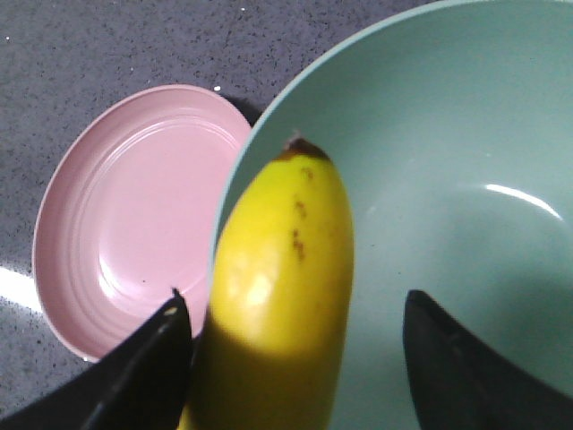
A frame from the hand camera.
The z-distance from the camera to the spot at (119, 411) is 0.073 meters.
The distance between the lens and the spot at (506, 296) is 0.218 meters.
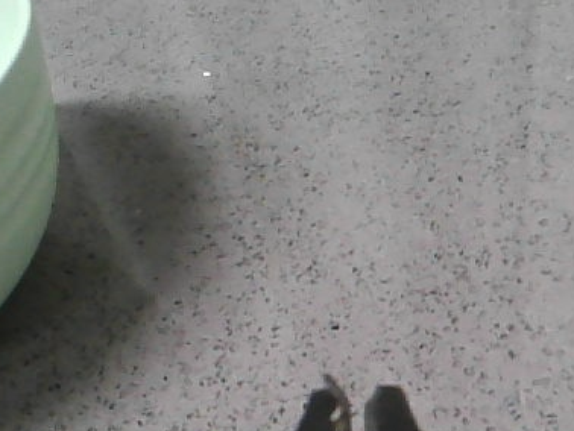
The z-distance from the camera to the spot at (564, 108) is 0.312 meters.
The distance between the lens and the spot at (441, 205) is 0.282 meters.
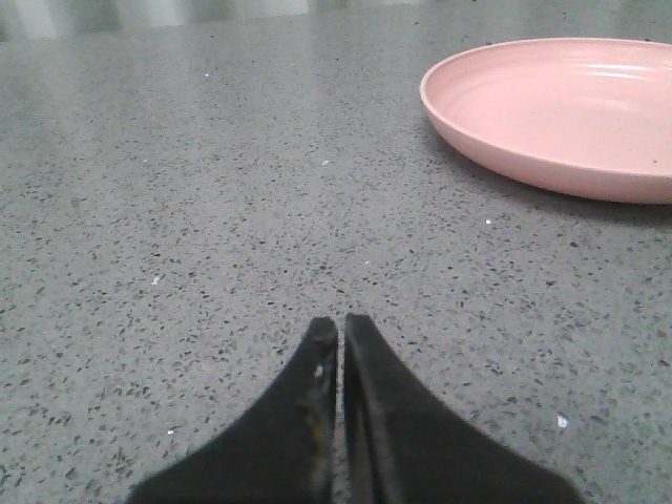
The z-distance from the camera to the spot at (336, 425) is 0.093 meters.
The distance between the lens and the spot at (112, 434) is 0.156 meters.
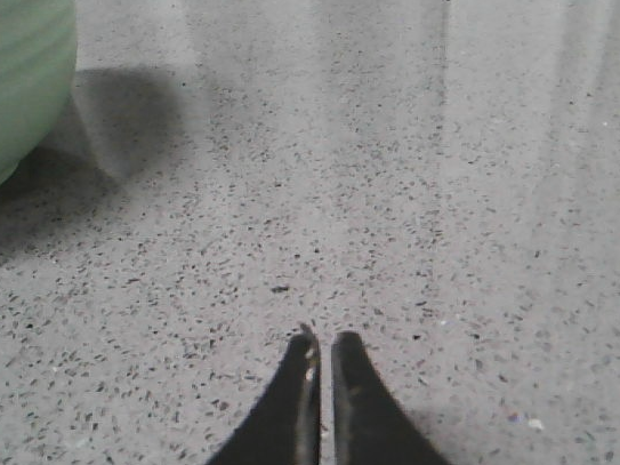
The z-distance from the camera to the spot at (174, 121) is 0.304 meters.
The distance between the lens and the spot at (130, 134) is 0.297 meters.
